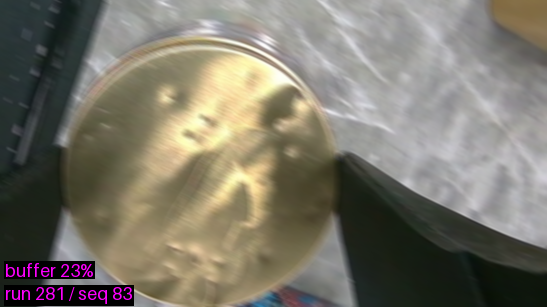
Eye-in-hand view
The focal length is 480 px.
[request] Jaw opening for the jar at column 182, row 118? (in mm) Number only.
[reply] 80
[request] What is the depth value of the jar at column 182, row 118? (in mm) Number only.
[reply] 130
